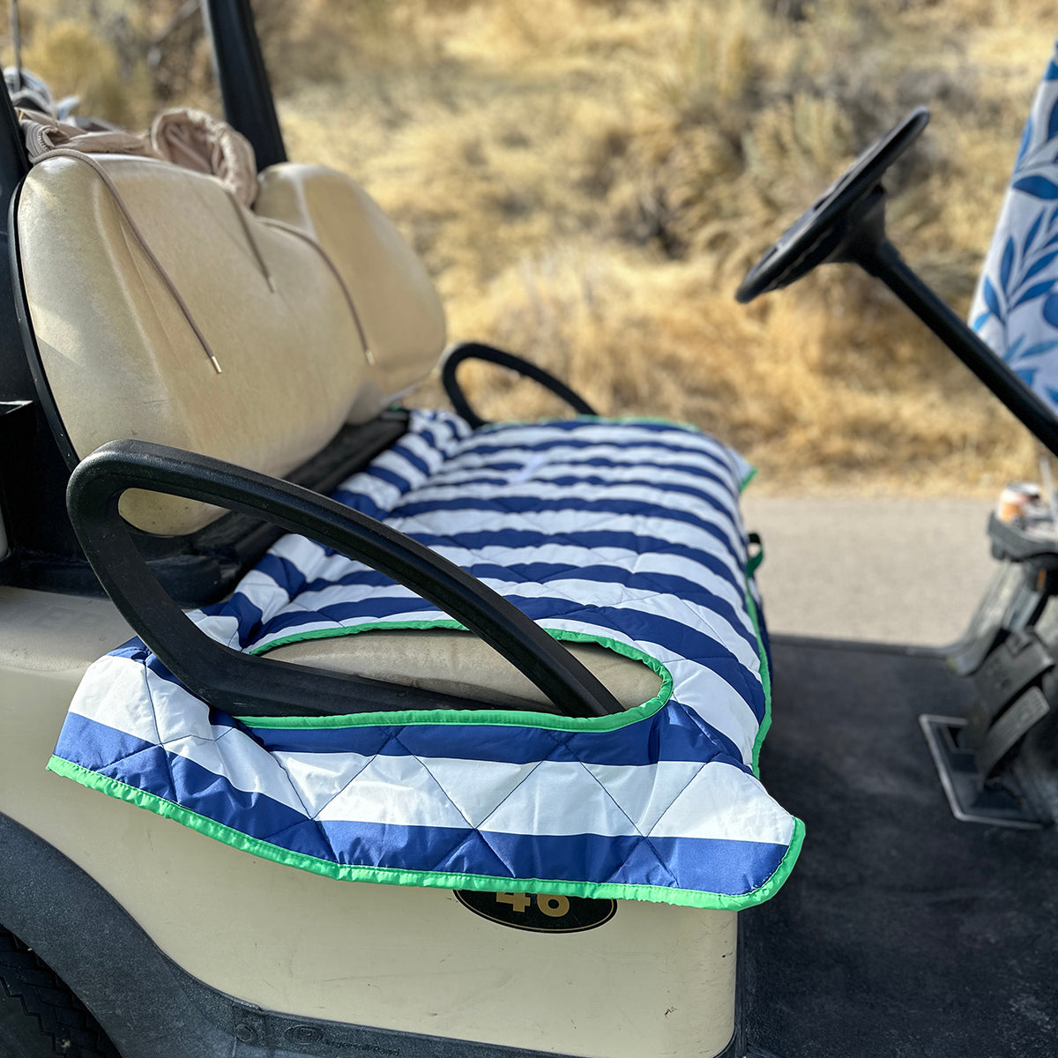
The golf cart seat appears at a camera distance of 4 ft.
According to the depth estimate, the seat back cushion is 5 ft from the camera.
